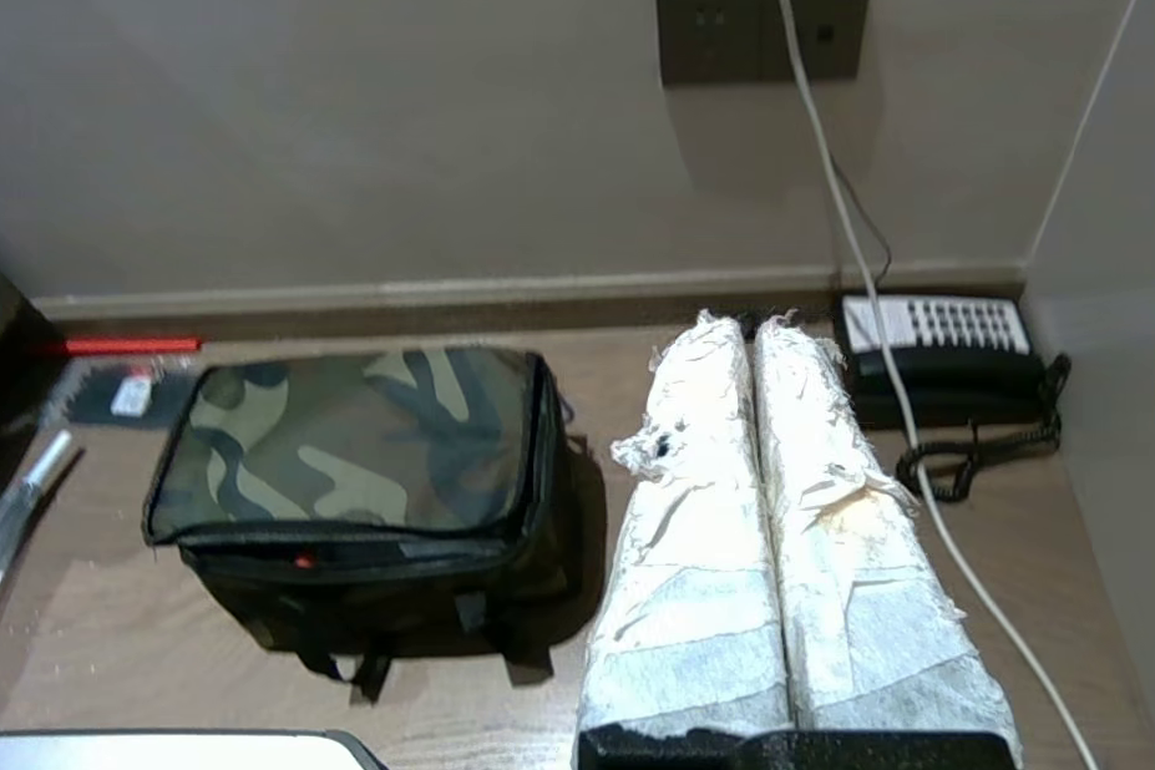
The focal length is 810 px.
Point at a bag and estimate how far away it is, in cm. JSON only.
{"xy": [361, 503], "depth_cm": 65.0}
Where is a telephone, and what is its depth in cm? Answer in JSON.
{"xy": [982, 383], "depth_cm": 82.8}
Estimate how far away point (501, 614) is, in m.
0.733
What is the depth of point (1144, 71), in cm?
65.4
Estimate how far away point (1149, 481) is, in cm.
67.0
